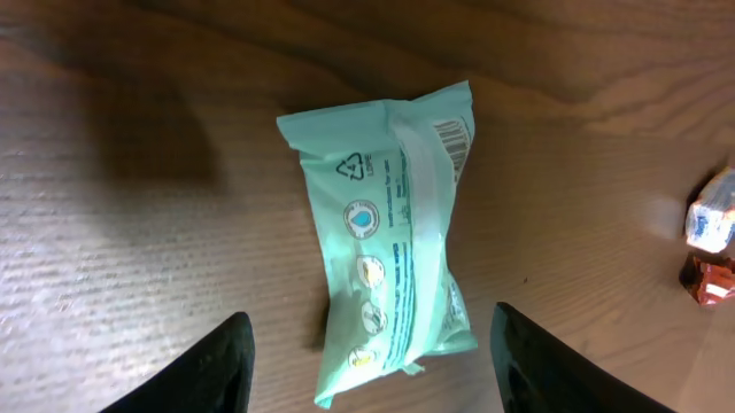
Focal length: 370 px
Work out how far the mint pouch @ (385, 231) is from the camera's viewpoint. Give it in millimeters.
128 mm.
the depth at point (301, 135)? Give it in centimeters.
12.4 cm.
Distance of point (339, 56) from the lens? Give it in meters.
0.136 m.
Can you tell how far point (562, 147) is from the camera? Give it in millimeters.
227 mm.
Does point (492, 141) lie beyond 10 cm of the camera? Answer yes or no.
Yes.
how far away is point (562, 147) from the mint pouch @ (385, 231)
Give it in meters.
0.157 m.
